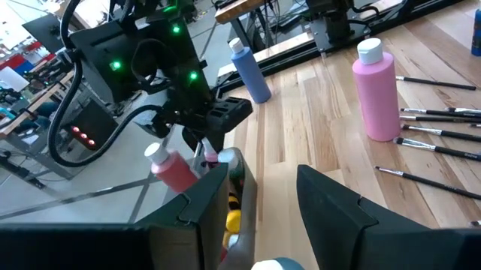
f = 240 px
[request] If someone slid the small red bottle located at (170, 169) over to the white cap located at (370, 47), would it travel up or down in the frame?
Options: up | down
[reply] up
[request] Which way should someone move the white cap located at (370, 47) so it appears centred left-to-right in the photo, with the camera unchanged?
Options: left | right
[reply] left
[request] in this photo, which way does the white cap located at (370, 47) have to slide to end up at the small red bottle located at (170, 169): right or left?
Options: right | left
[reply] left
